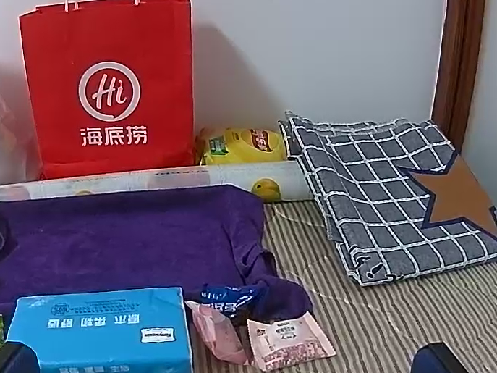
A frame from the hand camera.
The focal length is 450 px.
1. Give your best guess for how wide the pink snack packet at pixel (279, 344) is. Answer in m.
I'd put it at 0.043 m.
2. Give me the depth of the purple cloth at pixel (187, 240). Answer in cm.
Roughly 54.0 cm from the viewpoint.
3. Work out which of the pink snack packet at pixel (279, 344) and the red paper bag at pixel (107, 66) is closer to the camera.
Closer: the pink snack packet
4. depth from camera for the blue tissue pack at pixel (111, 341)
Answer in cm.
The depth is 33.6 cm.
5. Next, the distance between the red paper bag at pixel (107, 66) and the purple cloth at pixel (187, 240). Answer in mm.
Just about 250 mm.
